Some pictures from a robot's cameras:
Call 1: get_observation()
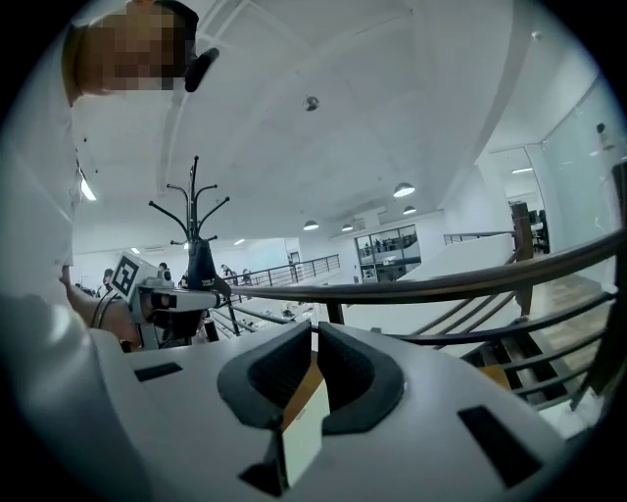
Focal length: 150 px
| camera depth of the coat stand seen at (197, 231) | 1.9 feet |
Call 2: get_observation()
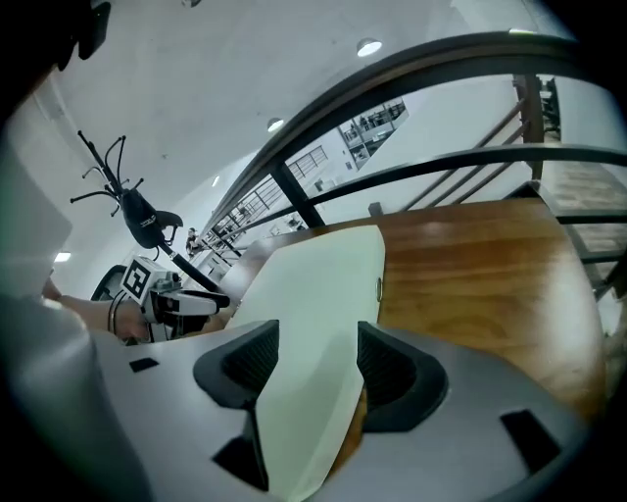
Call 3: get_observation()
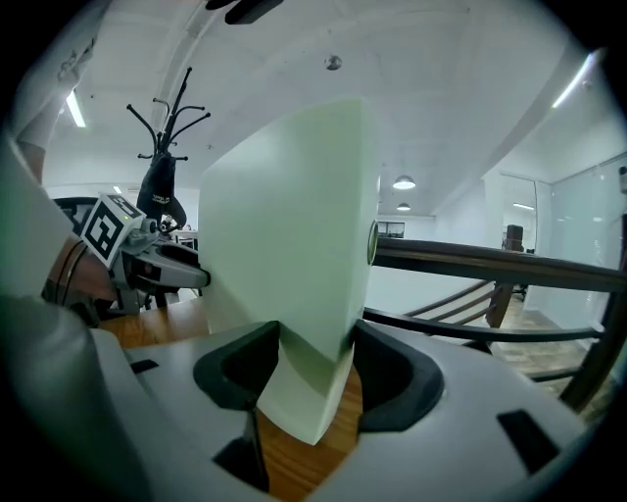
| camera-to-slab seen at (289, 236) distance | 0.3 feet |
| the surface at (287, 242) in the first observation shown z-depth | 18.9 feet |
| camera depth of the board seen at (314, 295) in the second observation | 0.6 feet |
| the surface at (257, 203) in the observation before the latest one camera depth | 16.2 feet |
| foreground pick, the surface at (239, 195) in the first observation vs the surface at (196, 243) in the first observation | the surface at (196, 243) in the first observation |
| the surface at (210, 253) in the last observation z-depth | 0.5 feet |
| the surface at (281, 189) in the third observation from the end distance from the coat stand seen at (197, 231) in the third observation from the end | 14.2 feet |
